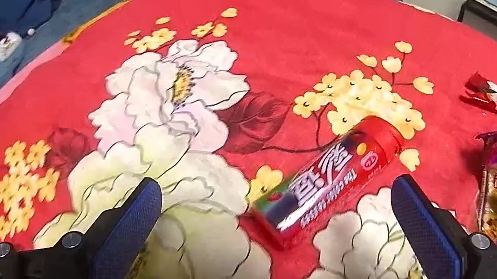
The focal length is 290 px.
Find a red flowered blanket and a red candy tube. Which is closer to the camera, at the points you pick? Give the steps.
Red flowered blanket: pixel (296, 33), depth ≈ 26.3 cm
Red candy tube: pixel (330, 178), depth ≈ 13.9 cm
Depths: 13.9 < 26.3
Answer: red candy tube
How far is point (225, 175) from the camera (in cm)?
17.0
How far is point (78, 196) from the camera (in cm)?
15.9
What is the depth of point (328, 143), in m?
0.182
